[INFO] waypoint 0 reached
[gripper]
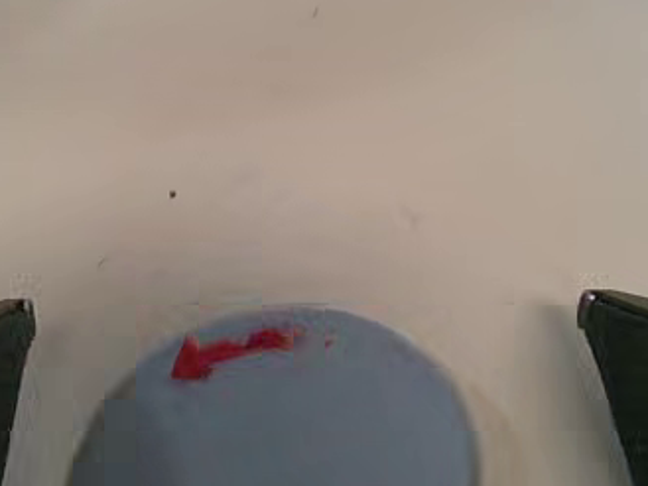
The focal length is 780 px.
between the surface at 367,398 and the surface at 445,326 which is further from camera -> The surface at 445,326 is the farther one.
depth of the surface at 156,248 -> 13.3 centimetres.
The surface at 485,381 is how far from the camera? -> 10.5 centimetres, roughly.
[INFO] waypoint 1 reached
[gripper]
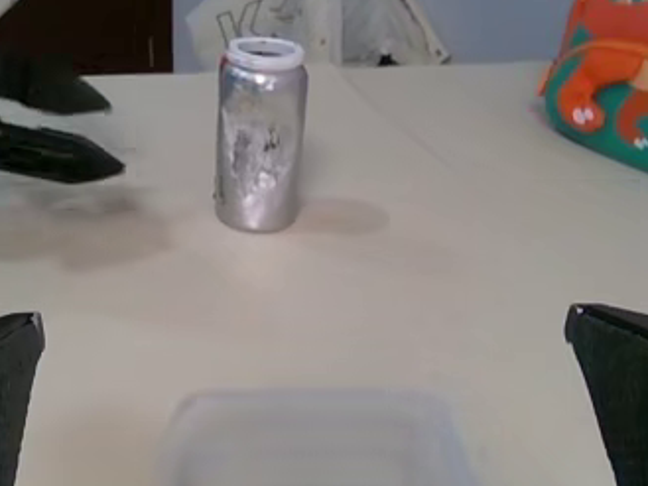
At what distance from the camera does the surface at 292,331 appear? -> It's about 38.6 centimetres away.
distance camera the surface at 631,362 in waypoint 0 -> 8.7 centimetres, roughly.
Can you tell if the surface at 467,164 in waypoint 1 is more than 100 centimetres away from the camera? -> No
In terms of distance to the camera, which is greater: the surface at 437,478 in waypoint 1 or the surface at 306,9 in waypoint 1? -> The surface at 306,9 in waypoint 1, it's more distant.
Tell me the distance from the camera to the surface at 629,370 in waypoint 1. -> I'd say 9.2 centimetres.
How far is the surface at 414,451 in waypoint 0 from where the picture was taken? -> 8.0 centimetres or so.
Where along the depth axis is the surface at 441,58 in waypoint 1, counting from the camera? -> The surface at 441,58 in waypoint 1 sits about 129.5 centimetres away.
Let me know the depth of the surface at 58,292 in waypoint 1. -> 38.8 centimetres or so.
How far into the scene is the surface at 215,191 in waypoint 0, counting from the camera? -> I'd estimate 14.5 centimetres.
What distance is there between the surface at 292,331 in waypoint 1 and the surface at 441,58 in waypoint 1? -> My estimate is 99.3 centimetres.
